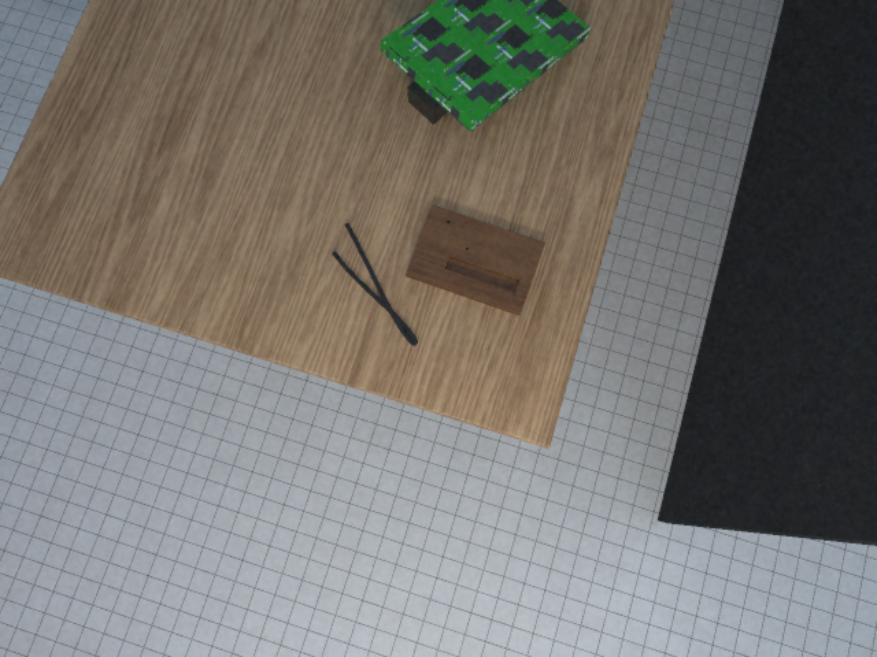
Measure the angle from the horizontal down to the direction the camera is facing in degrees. 77°
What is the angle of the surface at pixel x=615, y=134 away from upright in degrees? 90°
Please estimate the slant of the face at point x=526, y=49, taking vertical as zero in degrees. 78°
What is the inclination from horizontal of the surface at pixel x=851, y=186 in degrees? 90°
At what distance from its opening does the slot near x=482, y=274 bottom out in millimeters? 9 mm
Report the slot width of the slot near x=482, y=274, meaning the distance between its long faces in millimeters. 20 mm
